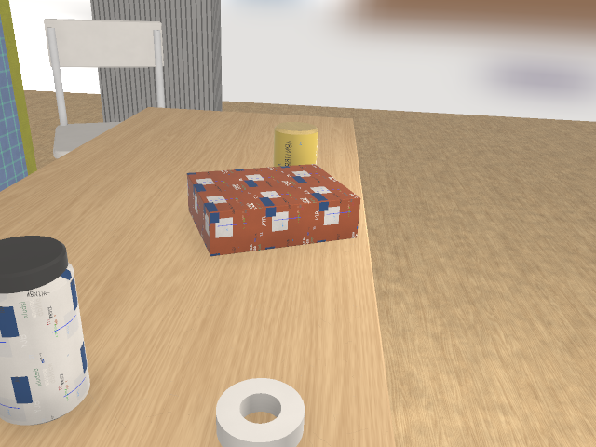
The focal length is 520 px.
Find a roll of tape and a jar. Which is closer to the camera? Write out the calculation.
Roll of tape: pixel (255, 401), depth ≈ 41.4 cm
Jar: pixel (39, 332), depth ≈ 36.4 cm
Comparison: 36.4 < 41.4
Closer to the camera: jar
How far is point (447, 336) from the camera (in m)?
1.64
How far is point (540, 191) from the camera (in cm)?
297.7
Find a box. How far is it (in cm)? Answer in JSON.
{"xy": [270, 208], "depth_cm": 66.5}
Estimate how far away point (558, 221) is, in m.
2.57
